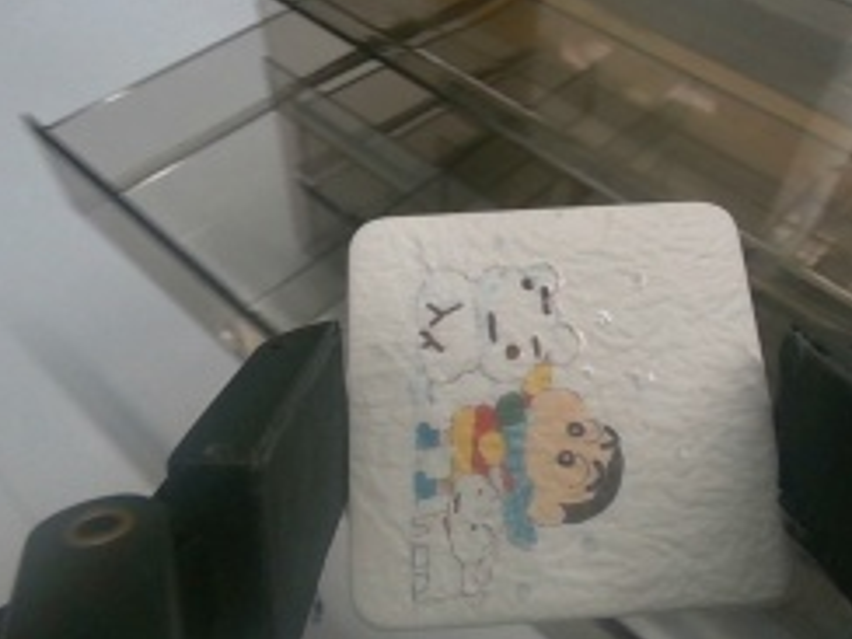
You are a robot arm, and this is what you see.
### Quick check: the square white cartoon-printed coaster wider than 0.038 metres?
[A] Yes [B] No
A

